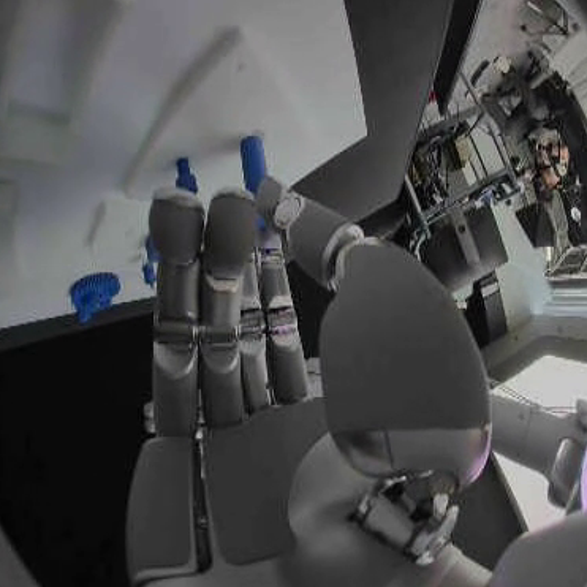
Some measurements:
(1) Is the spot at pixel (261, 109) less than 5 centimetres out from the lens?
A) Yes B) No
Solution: B
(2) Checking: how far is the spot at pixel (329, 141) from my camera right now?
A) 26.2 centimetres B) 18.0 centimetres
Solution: B
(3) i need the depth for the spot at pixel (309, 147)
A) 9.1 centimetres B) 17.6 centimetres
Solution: B
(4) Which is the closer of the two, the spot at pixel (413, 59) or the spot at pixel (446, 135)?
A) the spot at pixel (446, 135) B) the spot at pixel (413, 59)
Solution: B
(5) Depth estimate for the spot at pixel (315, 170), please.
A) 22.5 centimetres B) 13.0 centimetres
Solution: A
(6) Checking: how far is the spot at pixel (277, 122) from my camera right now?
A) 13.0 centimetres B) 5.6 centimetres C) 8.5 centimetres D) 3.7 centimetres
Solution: A
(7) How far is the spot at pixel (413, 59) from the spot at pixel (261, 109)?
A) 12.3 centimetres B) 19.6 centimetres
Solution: A
